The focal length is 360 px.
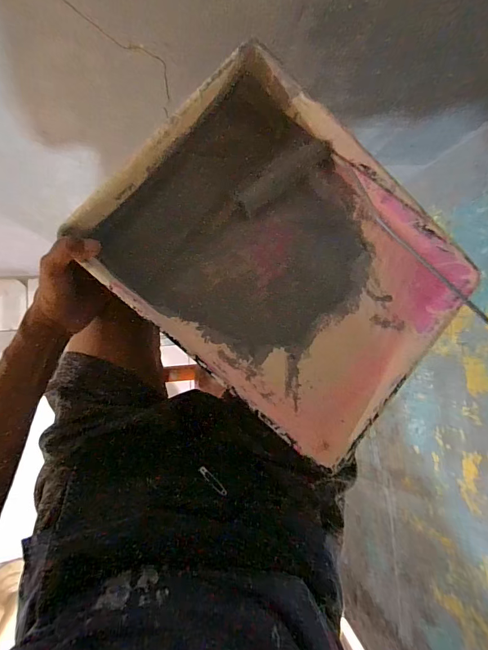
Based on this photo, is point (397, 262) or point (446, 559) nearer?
point (397, 262)

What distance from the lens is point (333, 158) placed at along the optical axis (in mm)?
393

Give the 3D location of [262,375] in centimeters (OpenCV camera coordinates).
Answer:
(1.6, 5.0, 39.6)

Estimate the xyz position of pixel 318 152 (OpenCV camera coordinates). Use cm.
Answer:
(8.0, -19.7, 39.6)

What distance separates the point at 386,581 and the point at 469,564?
45.8 cm

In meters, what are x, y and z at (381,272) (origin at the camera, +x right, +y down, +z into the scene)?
(0.155, -0.065, 0.425)

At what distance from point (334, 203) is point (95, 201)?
25.9 cm

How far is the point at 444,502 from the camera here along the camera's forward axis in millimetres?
978

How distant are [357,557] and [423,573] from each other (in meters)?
0.432

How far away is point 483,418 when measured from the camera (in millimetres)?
825

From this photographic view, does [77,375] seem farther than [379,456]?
No

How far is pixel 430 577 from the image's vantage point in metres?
1.069

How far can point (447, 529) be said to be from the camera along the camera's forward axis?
3.237ft

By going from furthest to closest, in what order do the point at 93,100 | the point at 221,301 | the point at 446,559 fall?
1. the point at 446,559
2. the point at 93,100
3. the point at 221,301

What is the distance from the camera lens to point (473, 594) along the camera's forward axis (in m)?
0.925

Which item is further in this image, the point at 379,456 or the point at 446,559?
the point at 379,456

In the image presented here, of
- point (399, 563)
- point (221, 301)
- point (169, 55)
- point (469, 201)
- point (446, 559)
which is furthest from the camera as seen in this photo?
point (399, 563)

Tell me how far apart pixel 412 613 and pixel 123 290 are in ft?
4.358

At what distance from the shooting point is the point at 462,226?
814 millimetres

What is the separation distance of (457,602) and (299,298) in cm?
100.1

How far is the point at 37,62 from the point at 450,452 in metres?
1.123

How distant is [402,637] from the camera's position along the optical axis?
1.227 metres

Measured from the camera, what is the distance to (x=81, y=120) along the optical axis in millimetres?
565
